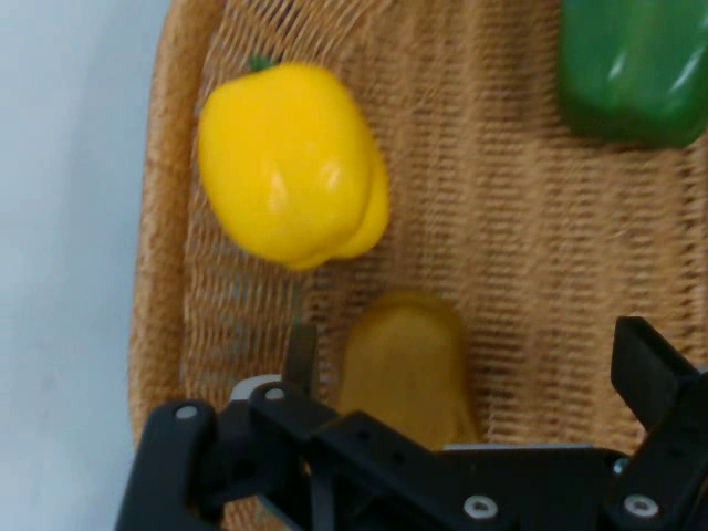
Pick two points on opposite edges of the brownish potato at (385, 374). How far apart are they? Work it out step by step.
Real size ~ 4.6 cm
Edges: (340, 381), (467, 362)
Size in pixels = sqrt((467 - 340)**2 + (381 - 362)**2) = 128 px
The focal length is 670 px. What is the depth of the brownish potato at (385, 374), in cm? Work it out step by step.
Depth = focal length * real size / size in pixels = 670 * 4.6 / 128 = 24.1 cm
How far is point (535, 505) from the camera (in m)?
0.103
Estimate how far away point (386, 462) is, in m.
0.105
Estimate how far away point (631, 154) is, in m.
0.272
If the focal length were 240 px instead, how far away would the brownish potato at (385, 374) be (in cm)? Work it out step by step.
Depth = focal length * real size / size in pixels = 240 * 4.6 / 128 = 8.6 cm
